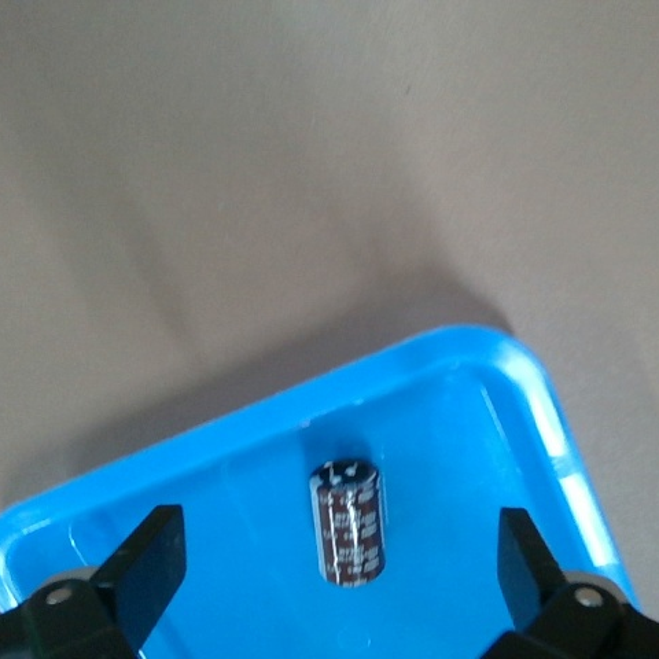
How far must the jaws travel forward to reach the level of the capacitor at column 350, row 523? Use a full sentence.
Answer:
The forward distance from the fingertips along the gripper's axis to the capacitor at column 350, row 523 is 5.3 centimeters.
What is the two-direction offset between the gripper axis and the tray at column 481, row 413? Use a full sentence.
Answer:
To center the tray at column 481, row 413 on the tool axis, the gripper moves 5.7 centimeters right and 2.1 centimeters up.
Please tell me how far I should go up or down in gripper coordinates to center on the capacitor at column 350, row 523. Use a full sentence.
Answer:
The up/down offset of the capacitor at column 350, row 523 from the tool axis, in the gripper frame, is 2.0 centimeters down.
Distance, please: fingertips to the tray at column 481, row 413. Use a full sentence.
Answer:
The straight-line distance between the gripper tips and the tray at column 481, row 413 is 9.4 centimeters.
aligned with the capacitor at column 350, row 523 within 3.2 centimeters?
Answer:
Yep.
